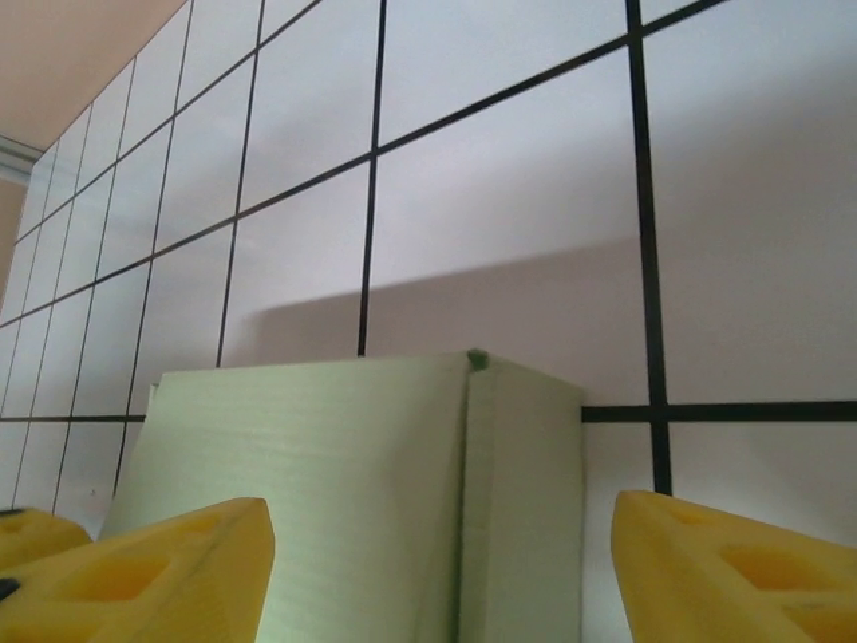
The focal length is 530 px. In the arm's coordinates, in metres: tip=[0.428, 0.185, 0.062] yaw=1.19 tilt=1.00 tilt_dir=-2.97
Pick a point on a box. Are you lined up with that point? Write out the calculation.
Box: at (336, 469)
Where the gripper would land if lowered straight down: (454, 521)
Error right in the picture ≈ -0.032 m
Error up in the picture ≈ 0.011 m
Picture right, in the arm's axes = (cos(yaw), sin(yaw)) = (cos(1.19), sin(1.19)) = (0.372, 0.928)
Picture up, in the arm's axes = (-sin(yaw), cos(yaw)) = (-0.928, 0.372)
Move = error right × picture right + error up × picture up = -0.032 × (0.372, 0.928) + 0.011 × (-0.928, 0.372) = (-0.022, -0.026) m
Goal = tip + move = (0.428, 0.185) + (-0.022, -0.026) = (0.406, 0.159) m
Distance to move = √((-0.022)² + (-0.026)²) = 0.034 m
Lined up (within 0.02 m)? 0.034 ≥ 0.02, so no
